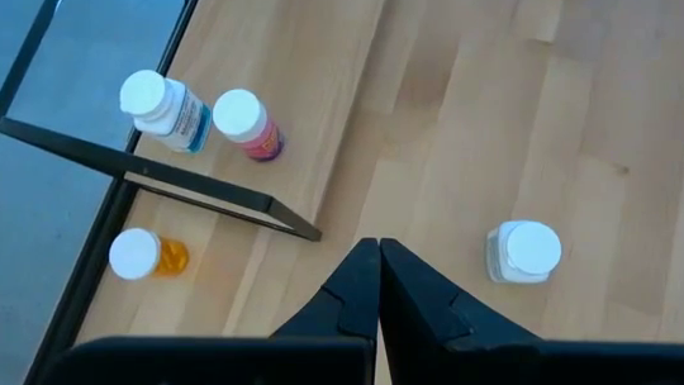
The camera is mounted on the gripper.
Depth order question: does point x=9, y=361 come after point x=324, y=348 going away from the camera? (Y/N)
Y
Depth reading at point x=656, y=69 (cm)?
41.4
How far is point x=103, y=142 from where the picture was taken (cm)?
135.5
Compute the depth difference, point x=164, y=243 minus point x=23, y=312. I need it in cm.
-84.4
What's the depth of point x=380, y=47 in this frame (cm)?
45.2
